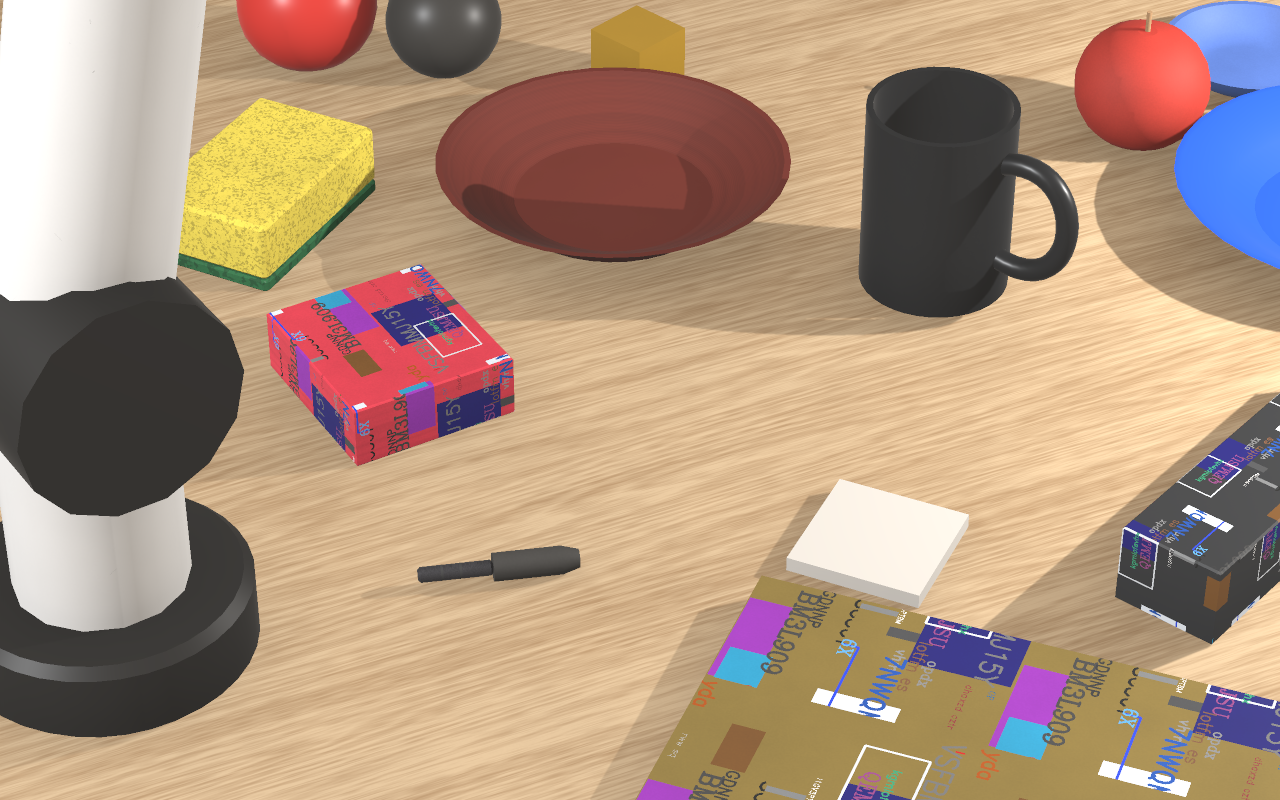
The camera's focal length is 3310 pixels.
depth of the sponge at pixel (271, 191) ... 1.48 m
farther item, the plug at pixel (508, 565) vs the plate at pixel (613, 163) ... The plate
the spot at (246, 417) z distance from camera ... 1.41 m
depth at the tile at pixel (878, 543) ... 1.33 m
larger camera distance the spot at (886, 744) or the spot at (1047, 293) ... The spot at (1047, 293)
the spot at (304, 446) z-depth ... 1.39 m
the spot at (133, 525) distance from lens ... 1.22 m
